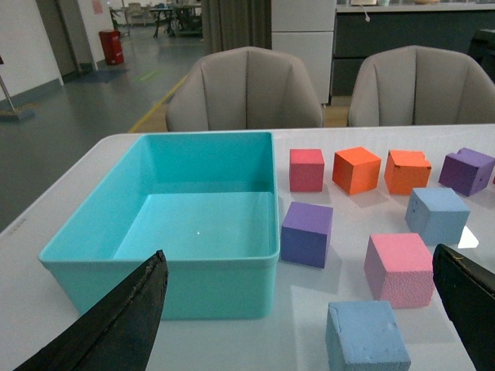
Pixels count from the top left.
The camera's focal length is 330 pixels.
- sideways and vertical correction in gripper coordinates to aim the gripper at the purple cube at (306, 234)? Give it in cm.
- 4.8 cm to the right, 19.3 cm down
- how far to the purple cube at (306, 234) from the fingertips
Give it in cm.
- 31.2 cm
